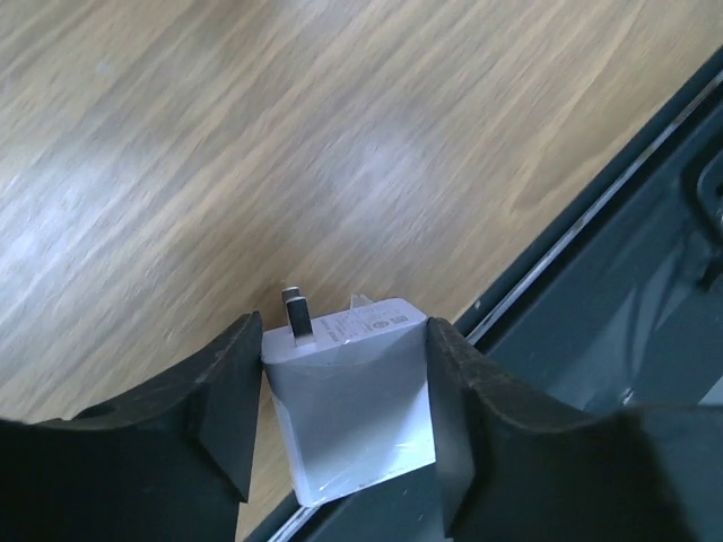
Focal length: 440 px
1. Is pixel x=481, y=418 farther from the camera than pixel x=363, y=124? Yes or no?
no
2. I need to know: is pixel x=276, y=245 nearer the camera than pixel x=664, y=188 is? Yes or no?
yes
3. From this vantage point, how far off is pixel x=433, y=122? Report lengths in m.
0.159 m
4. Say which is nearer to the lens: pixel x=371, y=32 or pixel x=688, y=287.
pixel x=371, y=32
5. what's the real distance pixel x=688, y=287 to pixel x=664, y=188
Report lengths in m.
0.053 m
